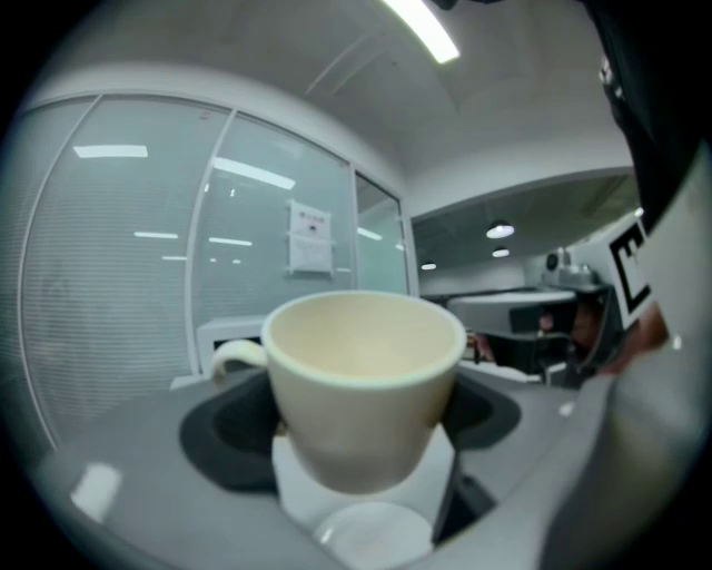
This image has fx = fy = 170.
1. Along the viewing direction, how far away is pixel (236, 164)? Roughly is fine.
Maybe 73 cm.
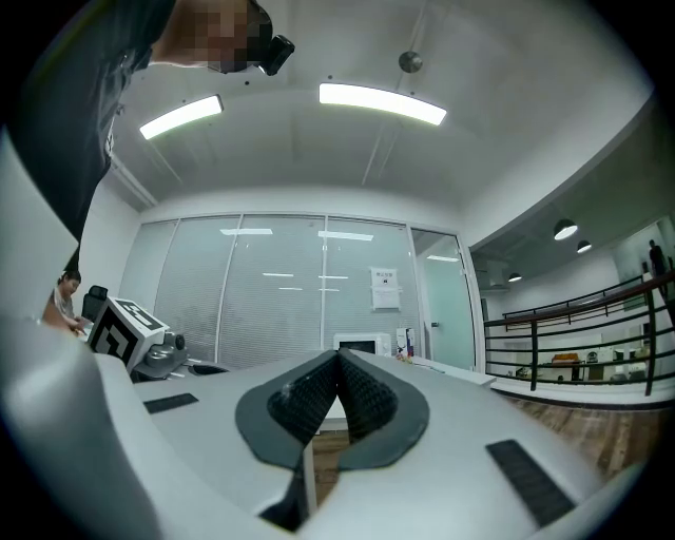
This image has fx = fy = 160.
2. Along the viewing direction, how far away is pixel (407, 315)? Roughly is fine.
Maybe 164 cm.
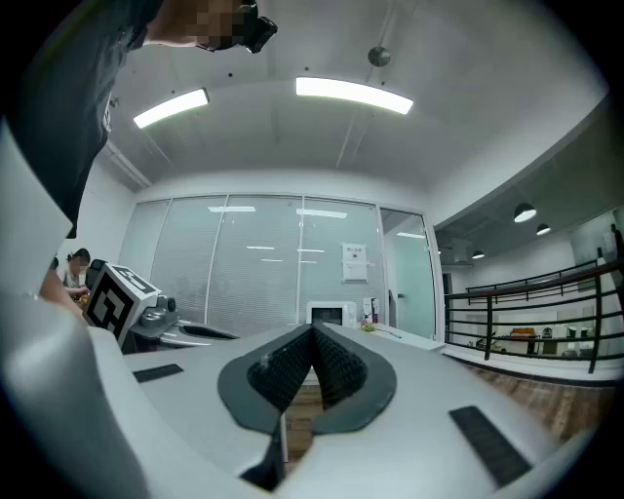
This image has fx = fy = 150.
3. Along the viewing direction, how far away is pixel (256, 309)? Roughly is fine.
Maybe 154 cm.
